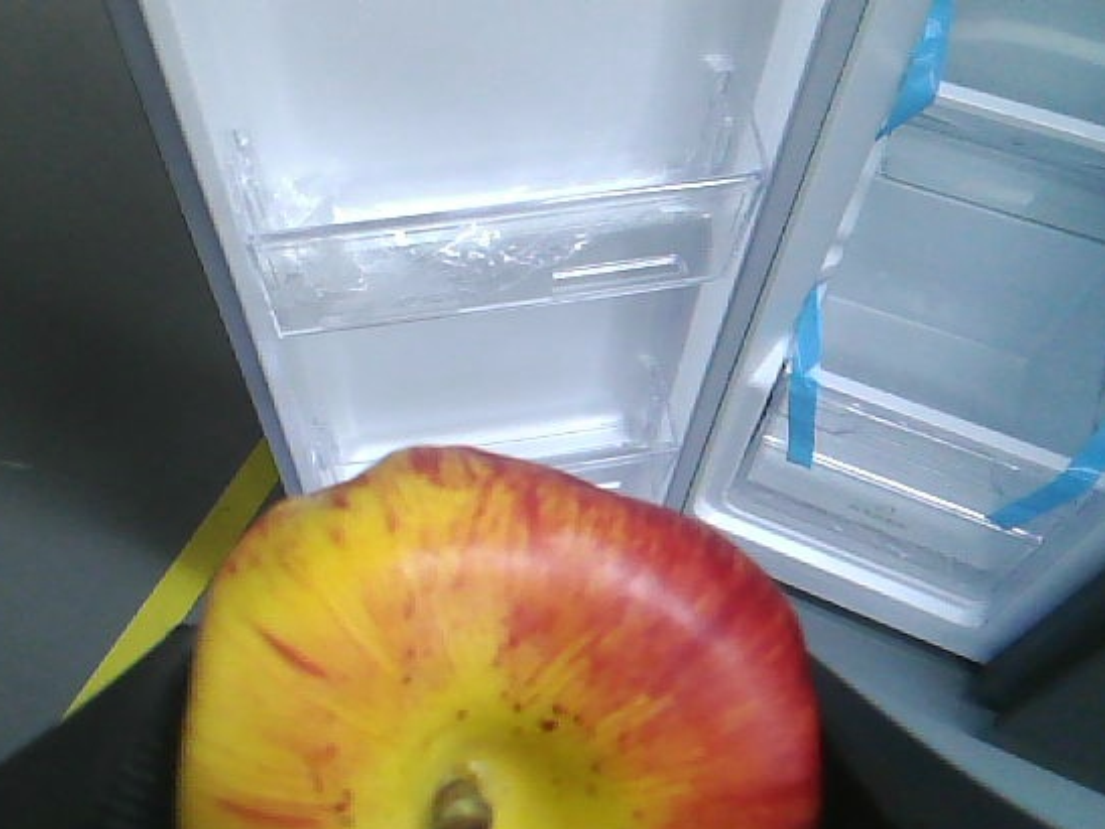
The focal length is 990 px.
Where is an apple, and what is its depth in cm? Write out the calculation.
Location: (503, 727)
Edge pixels: (188, 707), (815, 707)
Apparent span = 815 - 188 = 627 px
Actual span: about 5.9 cm
Depth = focal length * actual span / apparent span = 990 * 5.9 / 627 = 9.3 cm
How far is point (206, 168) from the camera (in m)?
0.521
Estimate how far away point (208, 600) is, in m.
0.102
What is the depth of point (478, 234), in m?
0.549
